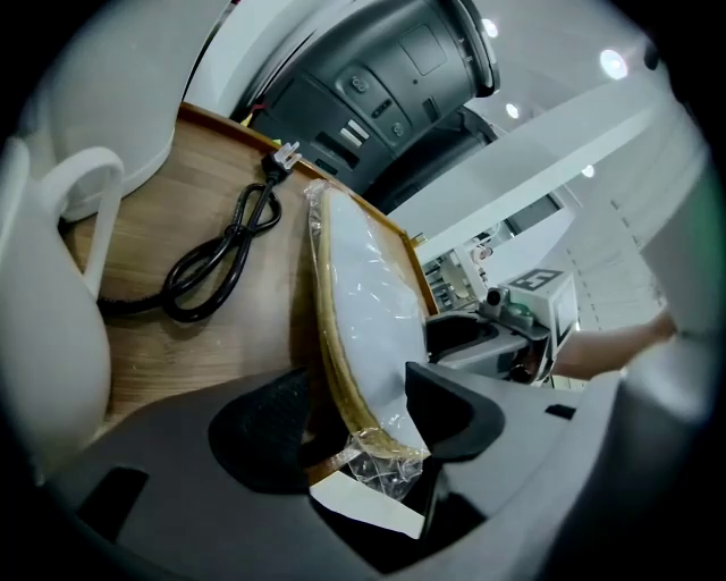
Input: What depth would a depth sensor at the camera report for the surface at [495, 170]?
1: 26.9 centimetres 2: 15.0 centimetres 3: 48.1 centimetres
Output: 3
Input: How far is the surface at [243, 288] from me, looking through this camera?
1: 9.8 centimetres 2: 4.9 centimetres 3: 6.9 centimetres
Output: 1
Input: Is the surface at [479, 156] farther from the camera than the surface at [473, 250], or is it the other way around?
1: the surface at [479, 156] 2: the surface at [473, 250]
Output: 2
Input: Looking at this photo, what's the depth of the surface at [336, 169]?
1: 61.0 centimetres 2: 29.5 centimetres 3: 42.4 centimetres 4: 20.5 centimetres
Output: 1
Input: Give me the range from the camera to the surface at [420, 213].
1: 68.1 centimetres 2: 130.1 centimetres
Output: 1
